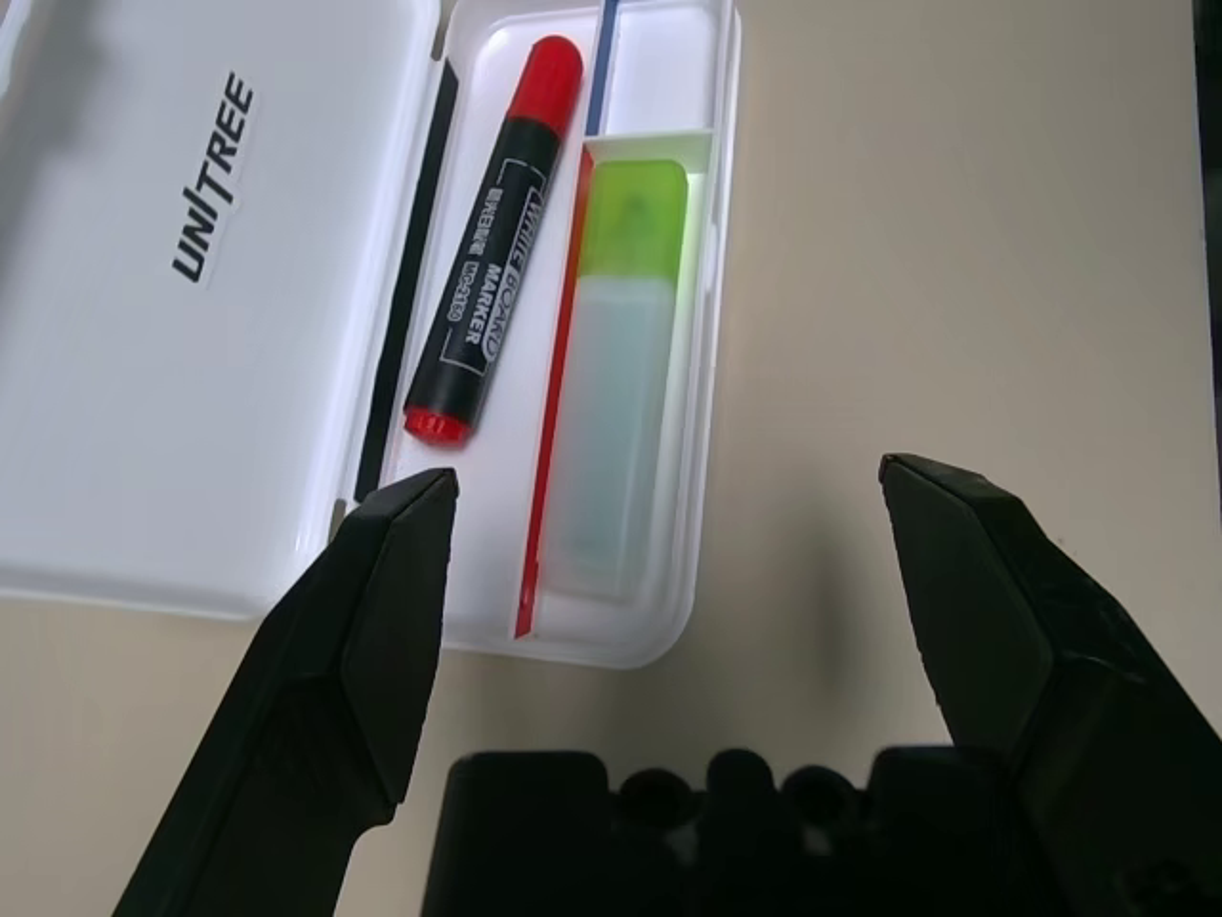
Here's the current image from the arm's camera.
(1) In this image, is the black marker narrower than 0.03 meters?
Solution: Yep
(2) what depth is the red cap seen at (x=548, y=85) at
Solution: Roughly 0.214 meters from the viewpoint.
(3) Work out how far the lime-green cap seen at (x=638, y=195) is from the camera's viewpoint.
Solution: Roughly 0.198 meters.
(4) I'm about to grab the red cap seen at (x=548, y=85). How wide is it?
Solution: Looks like 0.016 meters.
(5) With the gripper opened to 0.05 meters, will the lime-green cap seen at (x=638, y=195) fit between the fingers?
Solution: Yep
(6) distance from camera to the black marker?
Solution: That's 0.193 meters.
